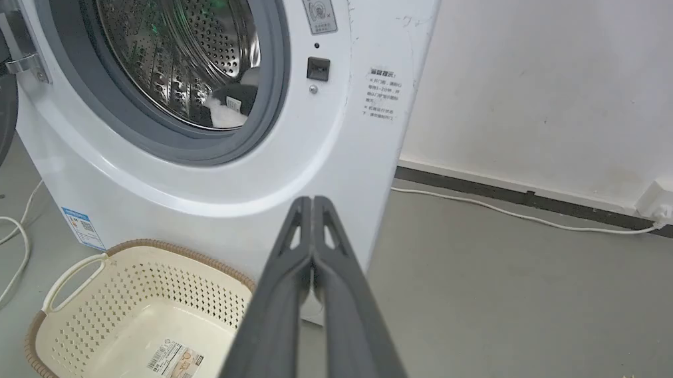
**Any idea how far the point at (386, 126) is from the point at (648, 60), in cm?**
70.6 cm

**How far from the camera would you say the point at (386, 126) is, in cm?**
35.2 cm

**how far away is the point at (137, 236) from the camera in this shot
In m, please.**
0.572 m

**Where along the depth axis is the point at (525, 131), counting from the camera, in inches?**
32.9 in

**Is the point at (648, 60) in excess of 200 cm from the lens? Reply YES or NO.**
NO

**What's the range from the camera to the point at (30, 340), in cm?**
37.8 cm

